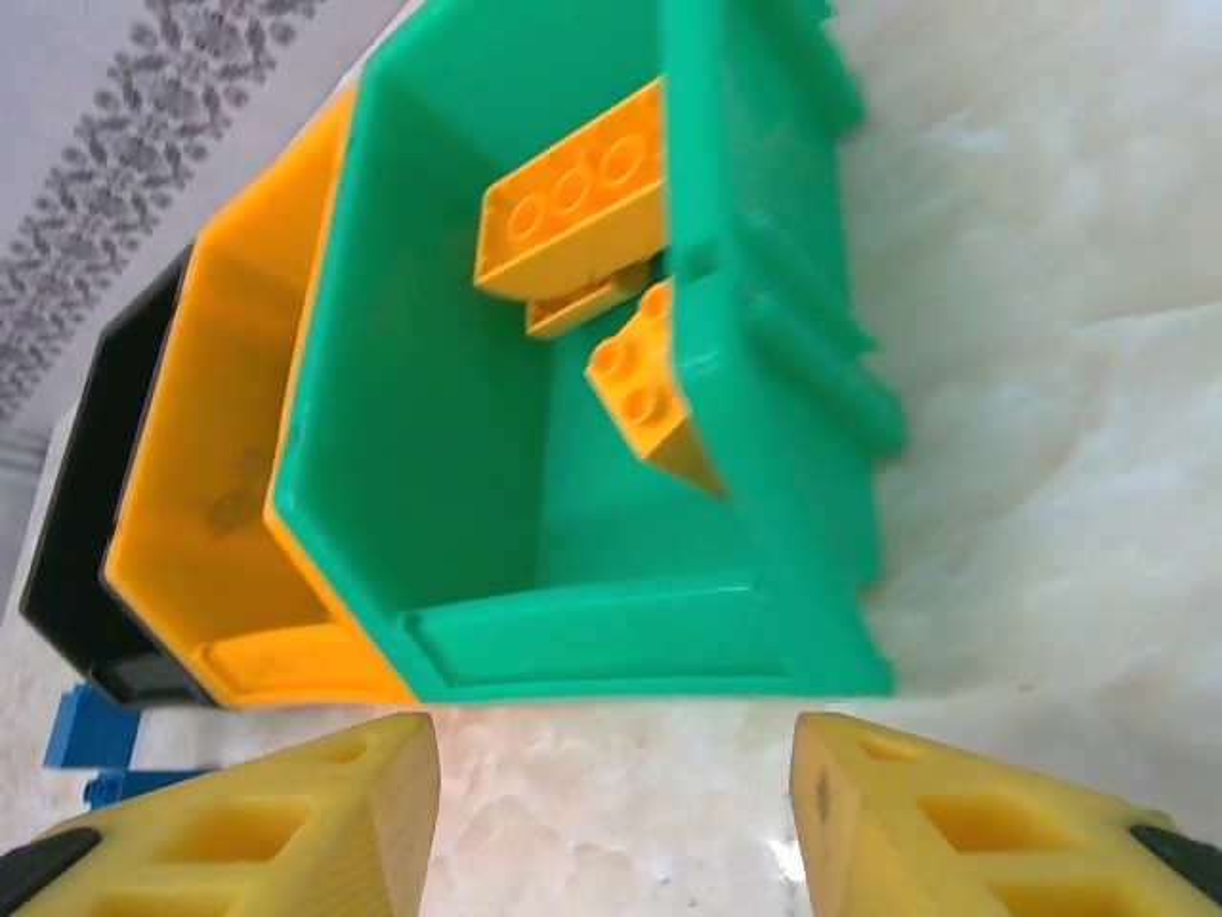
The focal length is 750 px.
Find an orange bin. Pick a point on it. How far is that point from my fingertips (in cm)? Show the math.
Where the fingertips would meet: pixel (616, 750), depth ~ 9.3 cm
Orange bin: pixel (264, 635), depth ~ 23.2 cm
Forward = object depth - fingertip depth = 23.2 - 9.3 = 13.9 cm
Right of the fingertips ~ -10.8 cm
Down from the fingertips ~ 1.7 cm
Total distance = sqrt(forward**2 + right**2 + down**2) = sqrt(13.9**2 + (-10.8)**2 + 1.7**2) = 17.7 cm
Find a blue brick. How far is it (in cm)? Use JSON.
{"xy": [96, 730], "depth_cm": 38.9}
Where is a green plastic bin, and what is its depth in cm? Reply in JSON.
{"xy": [461, 486], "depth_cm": 20.1}
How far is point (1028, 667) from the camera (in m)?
0.134
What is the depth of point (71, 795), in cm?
44.5
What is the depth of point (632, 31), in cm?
19.6
